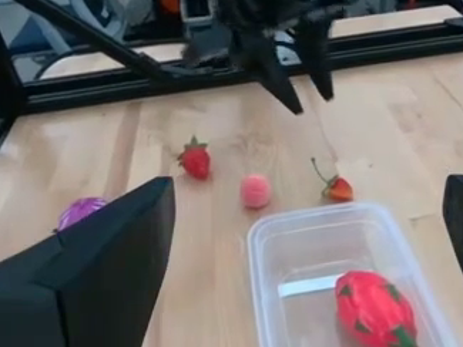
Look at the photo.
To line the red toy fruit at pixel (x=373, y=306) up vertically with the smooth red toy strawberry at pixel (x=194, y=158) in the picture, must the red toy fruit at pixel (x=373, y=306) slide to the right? No.
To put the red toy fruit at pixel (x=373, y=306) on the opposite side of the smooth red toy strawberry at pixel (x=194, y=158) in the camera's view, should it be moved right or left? Left.
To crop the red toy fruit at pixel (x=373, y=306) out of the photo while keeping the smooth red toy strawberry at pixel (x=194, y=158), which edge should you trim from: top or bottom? Bottom.
